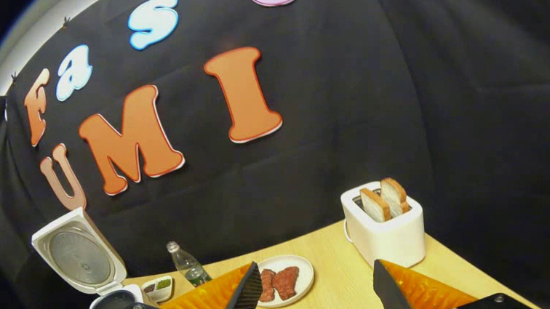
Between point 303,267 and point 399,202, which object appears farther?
point 303,267

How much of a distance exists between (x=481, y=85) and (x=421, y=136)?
13.16 inches

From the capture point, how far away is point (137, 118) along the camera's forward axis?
2.079 ft

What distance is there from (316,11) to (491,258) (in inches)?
44.37

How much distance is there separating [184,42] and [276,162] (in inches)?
20.42

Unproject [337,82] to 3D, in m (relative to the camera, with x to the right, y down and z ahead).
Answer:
(0.185, -0.252, 0.660)

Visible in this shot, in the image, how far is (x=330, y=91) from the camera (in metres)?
0.67

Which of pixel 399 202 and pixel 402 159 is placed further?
pixel 402 159

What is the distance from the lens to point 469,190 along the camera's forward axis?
0.54 metres

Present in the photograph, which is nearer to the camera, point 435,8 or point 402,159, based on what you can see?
point 435,8

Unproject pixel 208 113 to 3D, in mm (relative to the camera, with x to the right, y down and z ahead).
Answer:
(-198, -137, 656)

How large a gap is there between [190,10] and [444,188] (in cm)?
110.2

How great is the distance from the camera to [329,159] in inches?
27.99

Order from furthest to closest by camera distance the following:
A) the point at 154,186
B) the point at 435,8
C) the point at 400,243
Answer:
1. the point at 154,186
2. the point at 435,8
3. the point at 400,243

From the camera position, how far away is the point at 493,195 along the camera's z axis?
449 mm

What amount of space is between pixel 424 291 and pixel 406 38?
2.665 ft

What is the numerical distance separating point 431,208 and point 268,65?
852 mm

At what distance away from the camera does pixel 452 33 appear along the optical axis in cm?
42.0

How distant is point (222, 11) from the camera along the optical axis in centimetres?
58.9

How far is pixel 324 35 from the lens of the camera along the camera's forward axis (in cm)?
62.6

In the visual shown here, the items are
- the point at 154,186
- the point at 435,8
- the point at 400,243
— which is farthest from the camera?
the point at 154,186

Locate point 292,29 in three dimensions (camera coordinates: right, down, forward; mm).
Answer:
(38, -435, 618)

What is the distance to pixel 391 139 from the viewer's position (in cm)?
70.6
